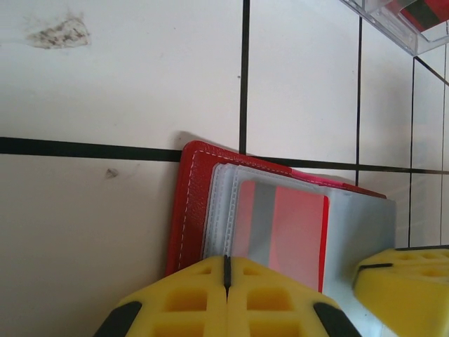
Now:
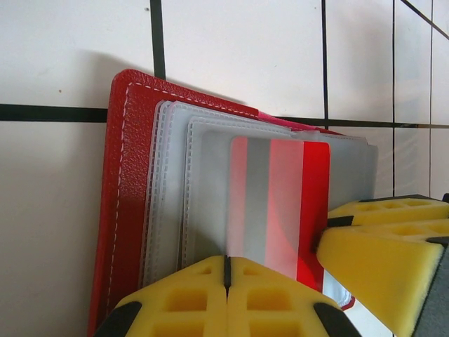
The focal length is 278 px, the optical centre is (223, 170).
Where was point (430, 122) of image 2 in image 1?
[442, 168]
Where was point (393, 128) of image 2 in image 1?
[411, 173]
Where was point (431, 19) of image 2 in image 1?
[444, 77]
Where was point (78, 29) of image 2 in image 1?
[195, 93]
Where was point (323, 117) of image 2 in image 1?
[354, 162]
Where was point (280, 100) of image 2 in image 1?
[323, 147]
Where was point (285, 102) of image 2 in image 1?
[326, 149]
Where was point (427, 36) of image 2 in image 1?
[440, 92]
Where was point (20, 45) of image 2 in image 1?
[161, 104]
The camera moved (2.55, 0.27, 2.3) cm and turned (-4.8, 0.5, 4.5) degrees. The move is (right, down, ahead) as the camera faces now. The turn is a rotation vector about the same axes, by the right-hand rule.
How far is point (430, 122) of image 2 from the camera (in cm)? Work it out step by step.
Match in image 1: (442, 168)
Lens distortion: small
Corrected for the turn = (442, 168) rotated by (4.8, -0.5, -4.5) degrees = (438, 128)
Shift in x = 438 - 430 = 8 px, too small to triangulate
Depth ≈ 27.8 cm
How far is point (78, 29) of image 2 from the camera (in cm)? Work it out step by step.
Match in image 1: (195, 93)
Lens distortion: small
Corrected for the turn = (195, 93) rotated by (4.8, -0.5, -4.5) degrees = (185, 70)
Shift in x = 185 - 78 = 107 px
Pixels from centre = 185 - 223 = -38 px
Depth = (focal length × move right - pixels from centre × move ahead) / shift = (278 × 2.55 - (-38) × 2.3) / 107 = (708.9 - (-87.4)) / 107 = 796.3 / 107 = 7.4 cm
